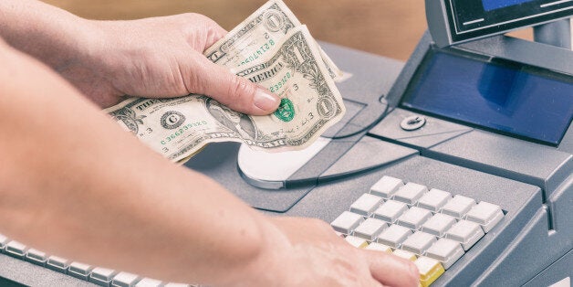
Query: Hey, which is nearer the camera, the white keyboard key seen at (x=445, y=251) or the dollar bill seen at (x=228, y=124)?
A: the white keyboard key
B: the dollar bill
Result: A: the white keyboard key
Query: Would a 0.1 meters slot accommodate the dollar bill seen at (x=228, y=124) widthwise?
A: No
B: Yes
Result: B: Yes
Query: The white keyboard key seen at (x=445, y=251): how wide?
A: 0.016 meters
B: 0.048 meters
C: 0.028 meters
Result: A: 0.016 meters
